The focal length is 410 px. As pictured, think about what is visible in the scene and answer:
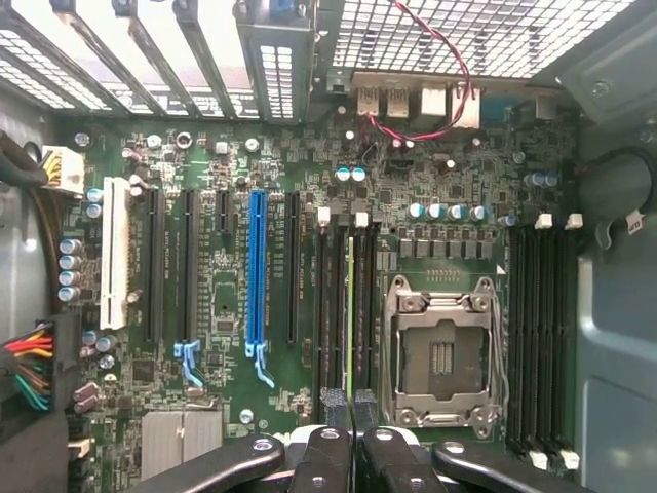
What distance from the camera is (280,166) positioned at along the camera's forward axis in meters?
0.25

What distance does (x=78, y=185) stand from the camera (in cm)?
23.2

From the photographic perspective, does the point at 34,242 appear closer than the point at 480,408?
Yes

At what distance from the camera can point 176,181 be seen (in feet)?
0.80

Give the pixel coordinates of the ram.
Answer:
(351, 307)

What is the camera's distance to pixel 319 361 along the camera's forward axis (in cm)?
24.6

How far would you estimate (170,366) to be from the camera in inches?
9.51

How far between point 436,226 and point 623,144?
0.11 m

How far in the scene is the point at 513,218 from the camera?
25.4 centimetres

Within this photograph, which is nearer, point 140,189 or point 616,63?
point 616,63

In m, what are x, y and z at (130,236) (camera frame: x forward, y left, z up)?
(0.239, 0.117, 0.009)

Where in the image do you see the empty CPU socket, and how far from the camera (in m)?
[442,354], 0.253 m

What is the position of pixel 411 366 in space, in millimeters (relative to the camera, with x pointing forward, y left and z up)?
(251, -52, -71)

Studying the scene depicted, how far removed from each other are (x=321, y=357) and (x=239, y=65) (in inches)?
6.54

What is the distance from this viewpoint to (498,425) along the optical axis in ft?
0.84

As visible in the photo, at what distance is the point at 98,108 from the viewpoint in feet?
0.74

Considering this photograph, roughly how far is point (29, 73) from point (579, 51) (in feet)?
0.84

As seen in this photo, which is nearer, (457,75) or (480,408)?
(457,75)
